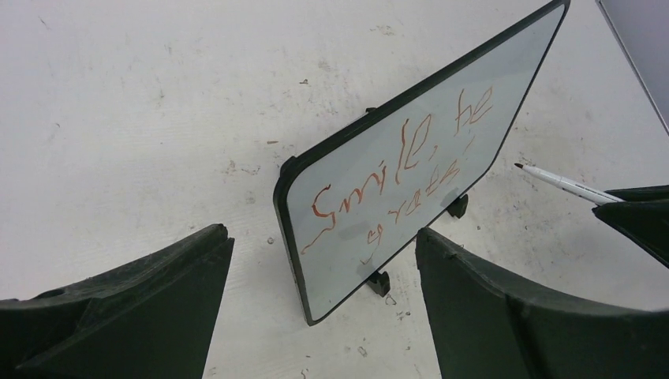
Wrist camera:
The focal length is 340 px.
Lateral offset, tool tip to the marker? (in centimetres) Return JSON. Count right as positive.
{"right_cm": 21.3}
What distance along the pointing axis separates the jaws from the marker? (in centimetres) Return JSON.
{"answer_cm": 8.5}
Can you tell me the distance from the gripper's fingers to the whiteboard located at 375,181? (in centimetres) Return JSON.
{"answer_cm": 8.3}
